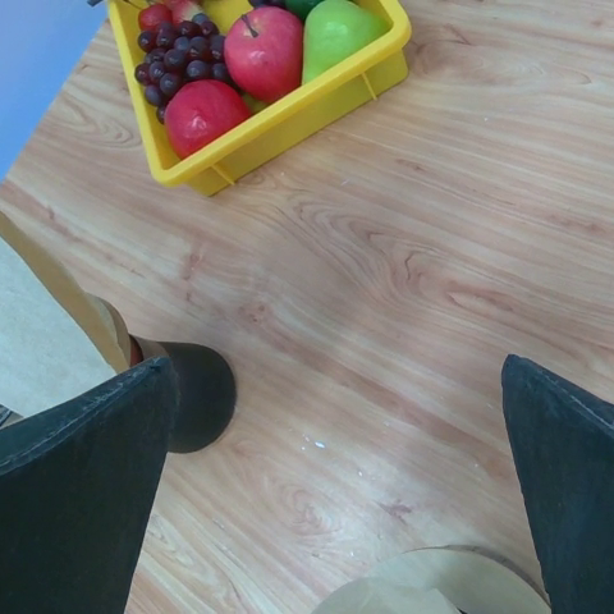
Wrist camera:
[request] How far away is the beige paper coffee filter located at column 15, row 333 from the hand's fingertips, in inches?
[reply] roughly 3.4 inches
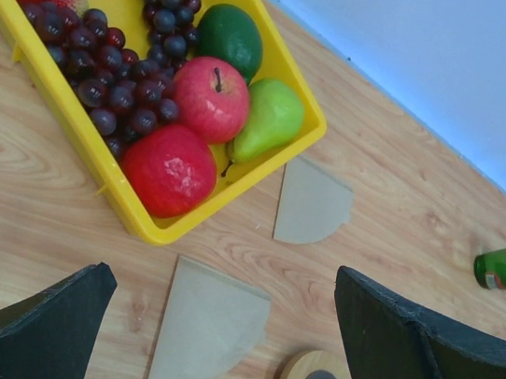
[request] How far away is the yellow tray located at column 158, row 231 from the hand's fingertips, in inches?
[reply] roughly 6.4 inches
